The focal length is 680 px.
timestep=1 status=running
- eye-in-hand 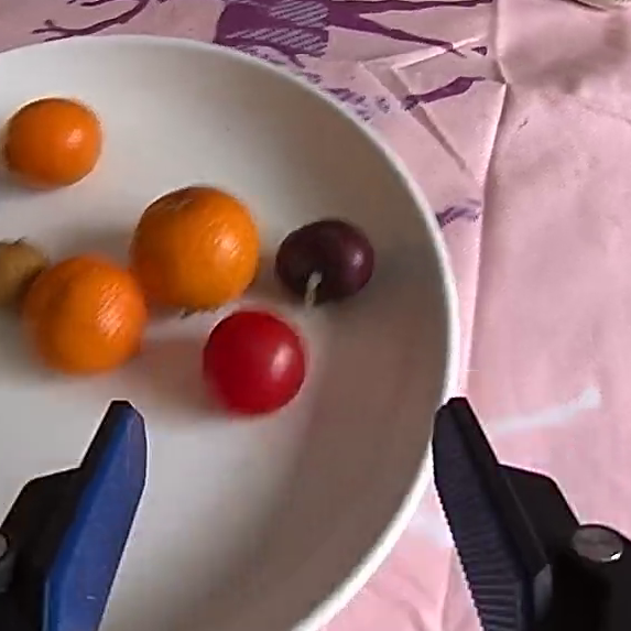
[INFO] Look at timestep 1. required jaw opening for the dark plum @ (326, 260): 3 cm
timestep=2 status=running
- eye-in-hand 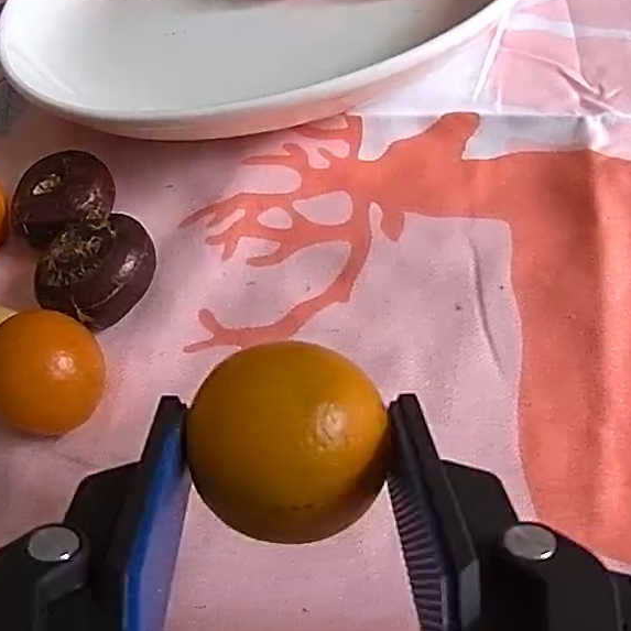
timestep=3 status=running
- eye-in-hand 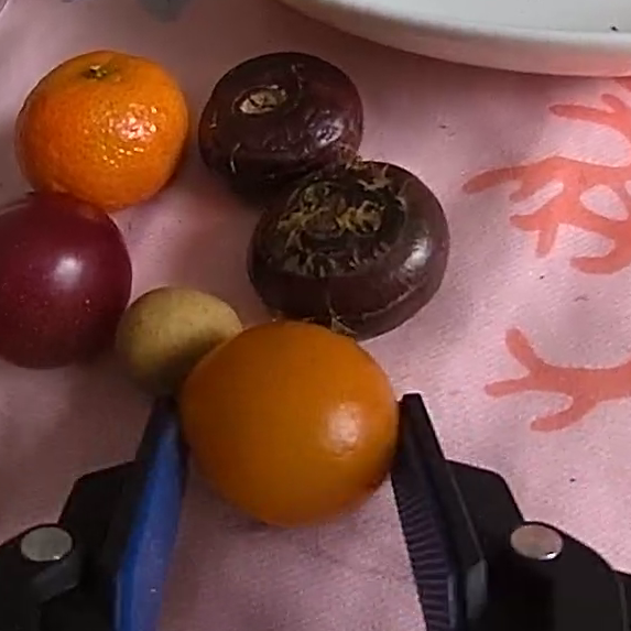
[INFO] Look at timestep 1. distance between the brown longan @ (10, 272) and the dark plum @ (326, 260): 10 cm
